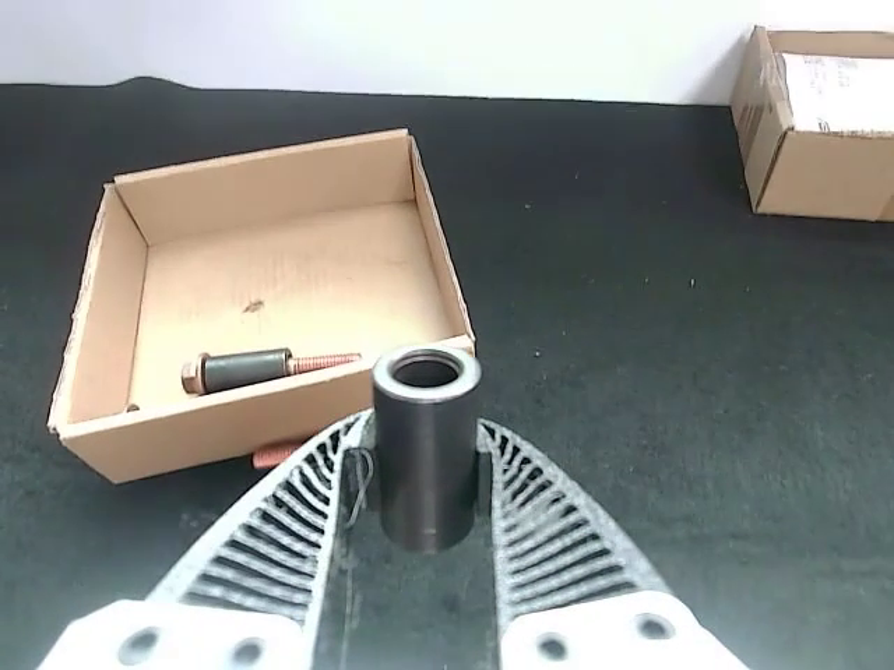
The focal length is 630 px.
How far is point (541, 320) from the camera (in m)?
0.306
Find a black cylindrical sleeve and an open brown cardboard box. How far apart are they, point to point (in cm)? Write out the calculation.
Black cylindrical sleeve: pixel (426, 420), depth ≈ 10.9 cm
Open brown cardboard box: pixel (84, 299), depth ≈ 27.0 cm
Difference in the image plane ≈ 15.1 cm
Depth difference = 27.0 - 10.9 = 16.1 cm
Straight-line distance = √(difference in the image plane² + depth difference²) = √(15.1² + 16.1²) = 22.1 cm
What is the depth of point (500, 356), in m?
0.293
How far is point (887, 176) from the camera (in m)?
0.320
